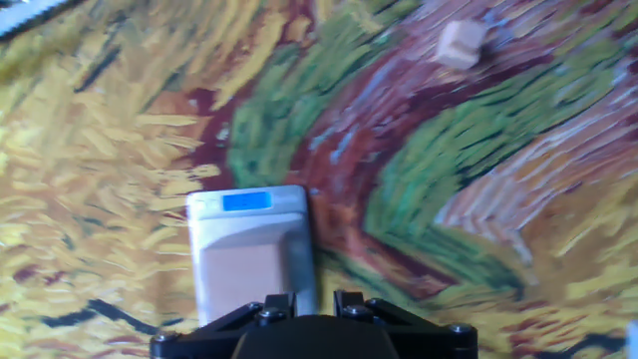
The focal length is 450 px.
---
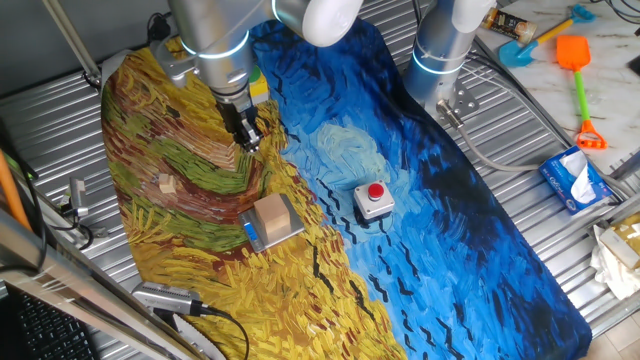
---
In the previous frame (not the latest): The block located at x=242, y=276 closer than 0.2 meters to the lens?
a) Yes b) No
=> b
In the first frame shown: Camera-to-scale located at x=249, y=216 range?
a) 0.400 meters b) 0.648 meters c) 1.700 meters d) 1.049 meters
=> a
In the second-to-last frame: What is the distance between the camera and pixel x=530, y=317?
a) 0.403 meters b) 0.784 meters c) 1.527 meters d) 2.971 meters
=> a
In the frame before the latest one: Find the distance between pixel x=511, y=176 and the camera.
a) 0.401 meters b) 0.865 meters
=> a
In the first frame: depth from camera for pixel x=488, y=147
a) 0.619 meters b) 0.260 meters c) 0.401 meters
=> c
